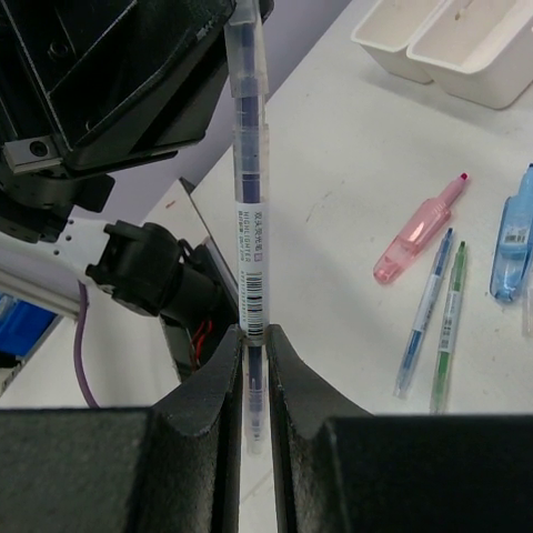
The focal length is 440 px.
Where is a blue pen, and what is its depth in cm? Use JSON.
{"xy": [422, 311], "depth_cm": 34.3}
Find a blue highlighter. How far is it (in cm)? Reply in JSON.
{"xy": [516, 233], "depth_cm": 31.1}
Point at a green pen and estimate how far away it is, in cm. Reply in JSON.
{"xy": [449, 311], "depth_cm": 32.7}
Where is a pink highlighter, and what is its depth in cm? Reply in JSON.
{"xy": [421, 228], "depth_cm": 37.2}
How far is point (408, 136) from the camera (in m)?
0.442
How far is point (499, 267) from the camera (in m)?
0.312
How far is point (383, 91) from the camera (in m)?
0.498
